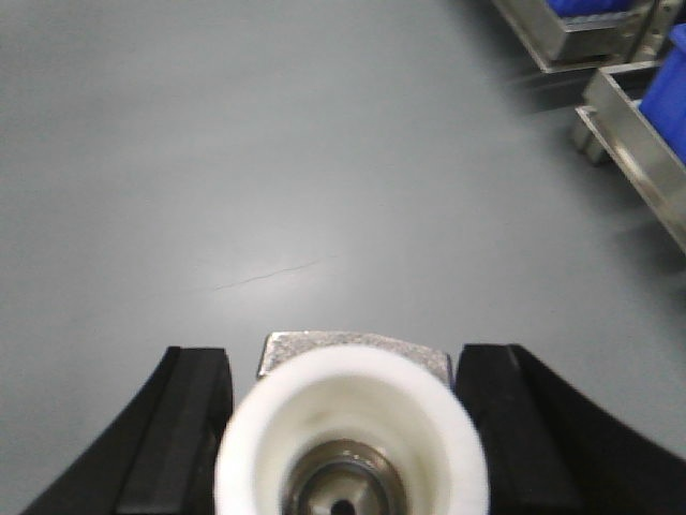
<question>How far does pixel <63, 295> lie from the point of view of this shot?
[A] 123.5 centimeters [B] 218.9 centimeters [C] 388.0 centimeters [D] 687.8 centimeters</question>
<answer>[A]</answer>
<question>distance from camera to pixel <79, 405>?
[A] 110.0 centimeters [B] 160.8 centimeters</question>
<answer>[A]</answer>
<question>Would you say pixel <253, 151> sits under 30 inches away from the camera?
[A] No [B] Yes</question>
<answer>[A]</answer>
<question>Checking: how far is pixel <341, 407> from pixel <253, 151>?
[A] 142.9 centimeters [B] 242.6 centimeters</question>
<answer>[A]</answer>
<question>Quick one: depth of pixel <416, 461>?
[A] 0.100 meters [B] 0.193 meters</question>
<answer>[A]</answer>
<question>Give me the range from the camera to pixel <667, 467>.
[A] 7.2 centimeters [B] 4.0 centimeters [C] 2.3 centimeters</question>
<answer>[A]</answer>
